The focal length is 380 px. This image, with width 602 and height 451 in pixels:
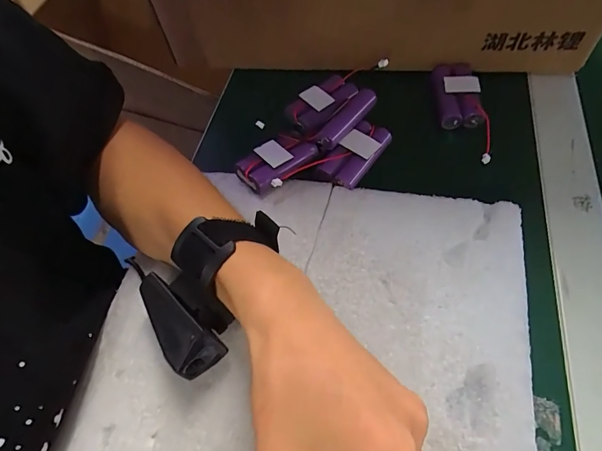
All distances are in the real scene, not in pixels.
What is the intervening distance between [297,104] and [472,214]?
0.602ft

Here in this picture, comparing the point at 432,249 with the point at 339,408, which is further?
the point at 432,249

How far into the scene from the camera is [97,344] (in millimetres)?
259

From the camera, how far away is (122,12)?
0.751 meters

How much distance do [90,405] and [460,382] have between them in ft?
0.747

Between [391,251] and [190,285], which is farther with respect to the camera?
[391,251]

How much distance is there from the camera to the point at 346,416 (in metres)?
0.158

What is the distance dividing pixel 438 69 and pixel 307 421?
0.341 metres

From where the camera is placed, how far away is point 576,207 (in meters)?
0.292

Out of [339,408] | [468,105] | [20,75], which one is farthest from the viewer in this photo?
[468,105]

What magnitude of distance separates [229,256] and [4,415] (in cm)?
13.2

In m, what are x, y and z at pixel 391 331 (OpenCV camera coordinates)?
(0.059, 0.069, 0.246)

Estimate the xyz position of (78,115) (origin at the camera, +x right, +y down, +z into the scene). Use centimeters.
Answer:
(-14.0, -6.9, 23.6)

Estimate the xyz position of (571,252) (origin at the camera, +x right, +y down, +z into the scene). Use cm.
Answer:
(19.9, 2.0, 27.6)

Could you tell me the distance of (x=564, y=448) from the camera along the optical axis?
0.700 ft

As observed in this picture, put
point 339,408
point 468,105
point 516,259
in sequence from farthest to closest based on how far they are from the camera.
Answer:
point 468,105 > point 516,259 > point 339,408

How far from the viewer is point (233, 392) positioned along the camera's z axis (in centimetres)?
23.6

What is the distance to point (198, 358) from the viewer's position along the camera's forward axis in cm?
21.5

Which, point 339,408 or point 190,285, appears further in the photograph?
point 190,285

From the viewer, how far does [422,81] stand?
1.231 feet

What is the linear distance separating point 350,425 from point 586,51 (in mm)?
397

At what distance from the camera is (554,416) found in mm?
221

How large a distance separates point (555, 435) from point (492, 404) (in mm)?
39
